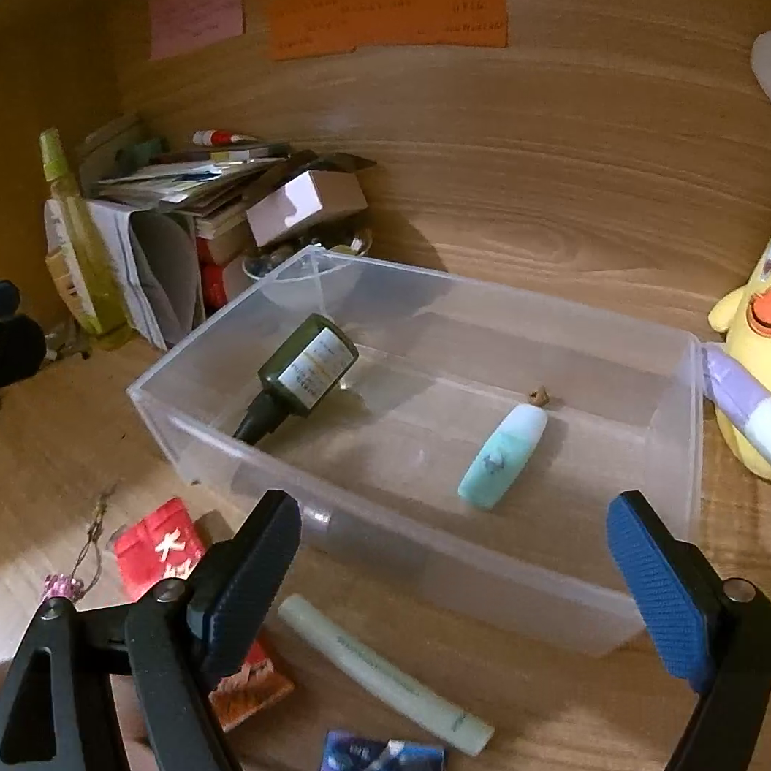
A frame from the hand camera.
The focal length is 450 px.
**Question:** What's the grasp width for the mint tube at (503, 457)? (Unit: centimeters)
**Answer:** roughly 2.5 centimeters

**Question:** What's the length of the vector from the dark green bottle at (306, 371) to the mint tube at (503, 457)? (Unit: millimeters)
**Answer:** Just about 121 millimeters.

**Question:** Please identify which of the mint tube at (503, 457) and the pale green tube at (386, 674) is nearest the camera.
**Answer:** The pale green tube is closest.

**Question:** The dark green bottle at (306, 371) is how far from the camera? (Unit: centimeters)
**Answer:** Around 25.0 centimeters.

